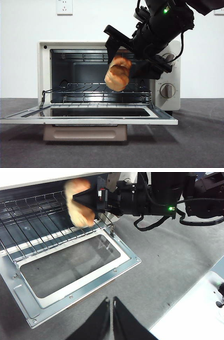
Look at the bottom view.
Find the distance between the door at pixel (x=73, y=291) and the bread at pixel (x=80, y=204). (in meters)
0.181m.
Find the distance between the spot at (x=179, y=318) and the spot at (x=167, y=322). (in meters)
0.037m.
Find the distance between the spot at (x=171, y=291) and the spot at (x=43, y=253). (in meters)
0.341m.
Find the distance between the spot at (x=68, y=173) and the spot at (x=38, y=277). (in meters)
0.229m.
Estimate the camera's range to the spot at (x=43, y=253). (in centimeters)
40.9cm.
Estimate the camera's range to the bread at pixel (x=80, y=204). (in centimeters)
37.9cm.
